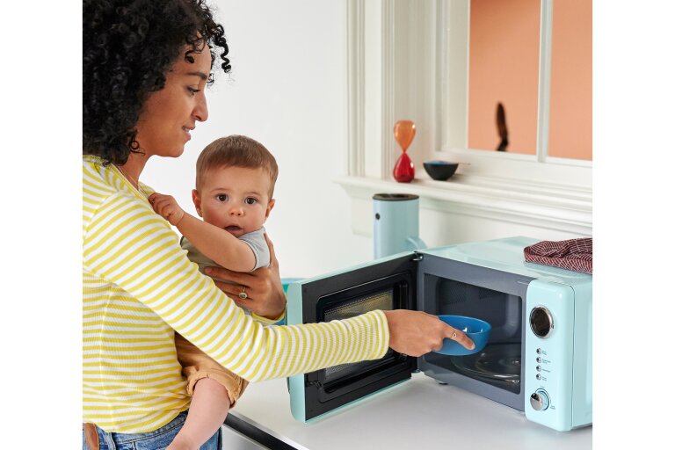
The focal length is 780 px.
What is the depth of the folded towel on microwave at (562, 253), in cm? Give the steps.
Endpoints: (523, 255), (592, 255)
Real size ≈ 11.5 cm
Apparent size = 592 − 523 = 69 px
Distance = focal length × real size ÷ apparent size = 780 × 11.5 ÷ 69 = 130.0 cm
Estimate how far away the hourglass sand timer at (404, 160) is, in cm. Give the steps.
Endpoints: (405, 119), (404, 183)
Real size ≈ 15.5 cm
Apparent size = √((405 − 404)² + (183 − 119)²) = 64 px
Distance = focal length × real size ÷ apparent size = 780 × 15.5 ÷ 64 = 188.9 cm
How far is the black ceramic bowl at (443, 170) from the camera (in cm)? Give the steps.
Endpoints: (422, 164), (457, 168)
Real size ≈ 8.5 cm
Apparent size = √((457 − 422)² + (168 − 164)²) = 35 px
Distance = focal length × real size ÷ apparent size = 780 × 8.5 ÷ 35 = 189.4 cm
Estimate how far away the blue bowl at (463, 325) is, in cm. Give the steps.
Endpoints: (434, 352), (491, 325)
Real size ≈ 10.1 cm
Apparent size = √((491 − 434)² + (352 − 325)²) = 63 px
Distance = focal length × real size ÷ apparent size = 780 × 10.1 ÷ 63 = 125.0 cm
